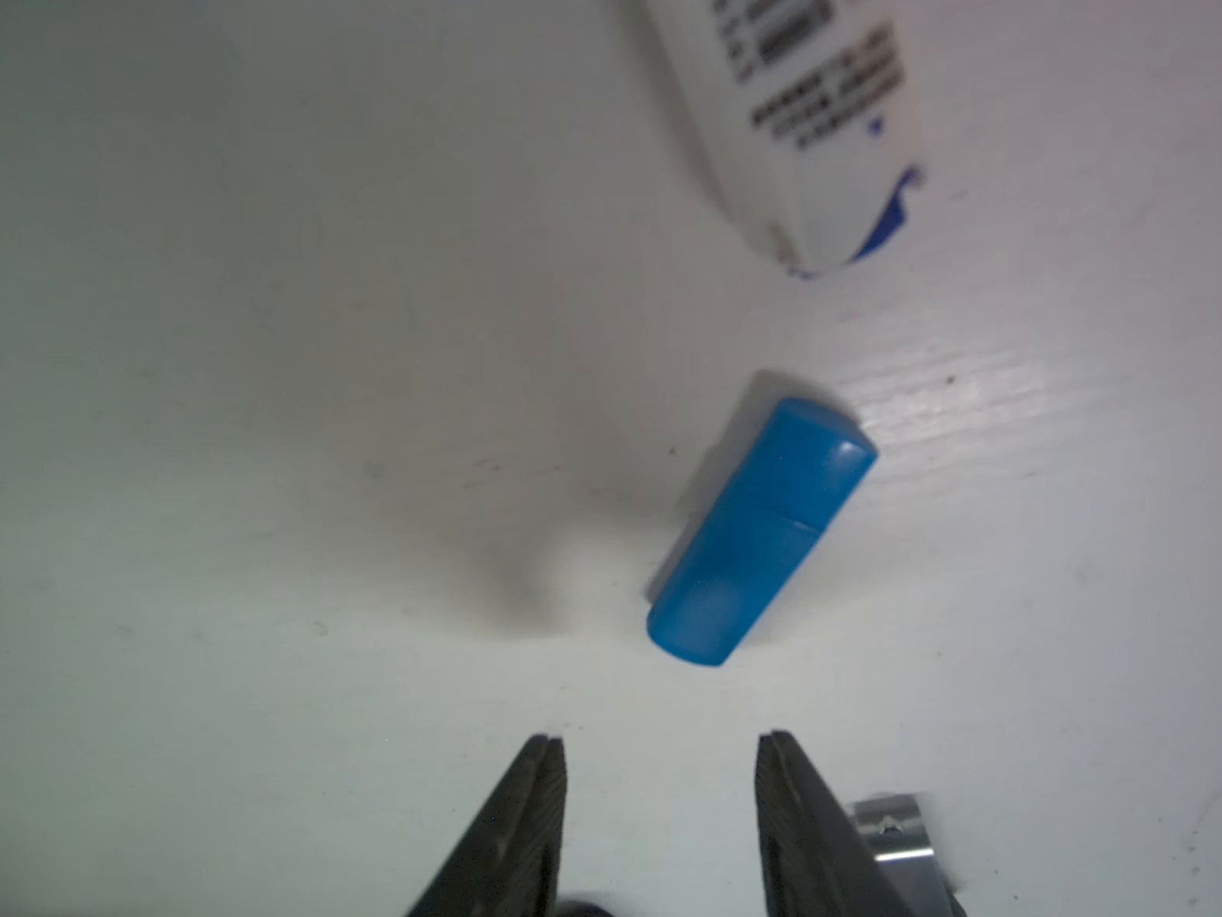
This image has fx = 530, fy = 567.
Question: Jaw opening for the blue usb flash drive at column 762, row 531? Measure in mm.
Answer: About 18mm

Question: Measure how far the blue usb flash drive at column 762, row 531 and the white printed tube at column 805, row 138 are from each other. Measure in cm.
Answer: About 5.5cm

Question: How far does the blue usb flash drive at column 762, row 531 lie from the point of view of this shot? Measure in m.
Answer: About 0.086m

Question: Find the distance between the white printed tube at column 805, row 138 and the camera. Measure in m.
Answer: About 0.047m

